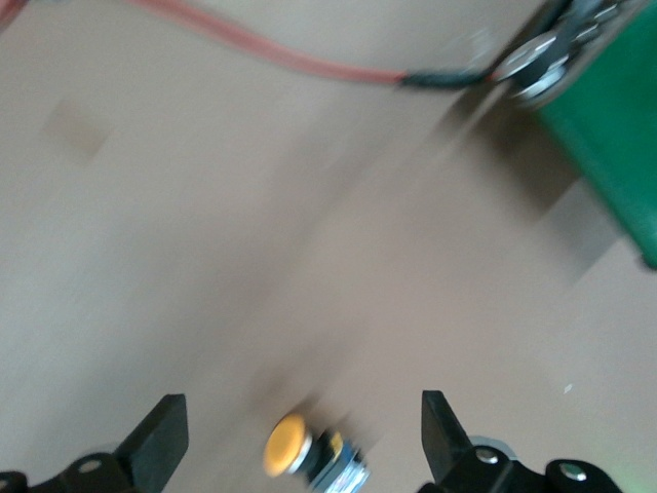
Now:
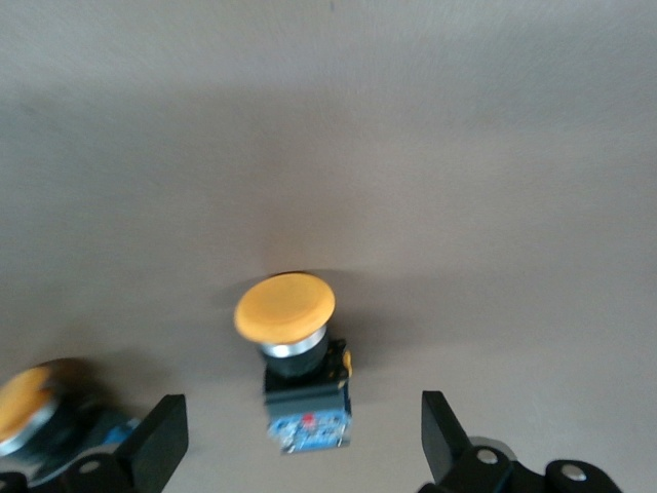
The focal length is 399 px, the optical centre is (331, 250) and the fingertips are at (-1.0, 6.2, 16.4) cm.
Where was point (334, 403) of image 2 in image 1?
[341, 466]
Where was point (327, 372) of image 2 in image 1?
[327, 456]
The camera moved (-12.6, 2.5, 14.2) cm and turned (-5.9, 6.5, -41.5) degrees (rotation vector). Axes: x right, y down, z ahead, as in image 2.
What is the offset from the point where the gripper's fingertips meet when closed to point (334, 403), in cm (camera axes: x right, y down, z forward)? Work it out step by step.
Same point in image 1: (341, 466)
Lens distortion: small
Corrected for the turn = (341, 466) rotated by (5.9, -6.5, 41.5) degrees = (171, 362)
Shift in x = 171 - 334 = -163 px
Pixels from centre = 171 - 331 = -160 px
Depth = (focal length · move right - pixels from centre · move ahead) / shift = (399 · (-12.6) - (-160) · 14.2) / (-163) = (-5027.4 - (-2272)) / (-163) = -2755.4 / (-163) = 16.9 cm
Right of the camera = (x - centre x) · depth / focal length = (334 - 331) · 16.9 / 399 = 0.1 cm
Down from the camera = (y - centre y) · depth / focal length = (403 - 250) · 16.9 / 399 = 6.5 cm
From the fingertips = (right, down, depth) - fingertips = (0.1, 6.5, 16.9) - (-1.0, 6.2, 16.4) = (1.1, 0.3, 0.5) cm
Between the fingers? yes
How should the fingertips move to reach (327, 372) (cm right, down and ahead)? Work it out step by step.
Same point in image 1: (327, 456)
Lens distortion: small
Corrected for the turn = (327, 456) rotated by (5.9, -6.5, 41.5) degrees = (166, 346)
Shift in x = 166 - 327 = -161 px
Pixels from centre = 166 - 331 = -165 px
Depth = (focal length · move right - pixels from centre · move ahead) / shift = (399 · (-12.6) - (-165) · 14.2) / (-161) = (-5027.4 - (-2343)) / (-161) = -2684.4 / (-161) = 16.7 cm
Right of the camera = (x - centre x) · depth / focal length = (327 - 331) · 16.7 / 399 = -0.2 cm
Down from the camera = (y - centre y) · depth / focal length = (372 - 250) · 16.7 / 399 = 5.1 cm
From the fingertips = (right, down, depth) - fingertips = (-0.2, 5.1, 16.7) - (-1.0, 6.2, 16.4) = (0.8, -1.1, 0.3) cm
Between the fingers? maybe
